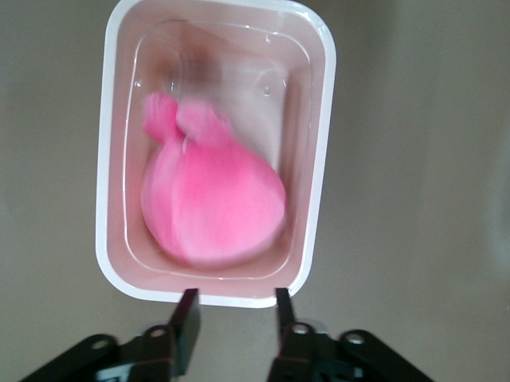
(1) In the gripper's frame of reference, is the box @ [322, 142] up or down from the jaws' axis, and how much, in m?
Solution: Move the gripper 0.093 m up.
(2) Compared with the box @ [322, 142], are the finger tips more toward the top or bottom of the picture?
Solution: The finger tips are nearer the bottom of the picture than the box @ [322, 142].
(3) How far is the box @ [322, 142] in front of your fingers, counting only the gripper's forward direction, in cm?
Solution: The box @ [322, 142]: 18.4 cm.
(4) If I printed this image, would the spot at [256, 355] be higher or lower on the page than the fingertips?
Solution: The spot at [256, 355] is lower in the image.
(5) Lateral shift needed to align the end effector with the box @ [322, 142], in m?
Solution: Roughly 0.084 m to the right.
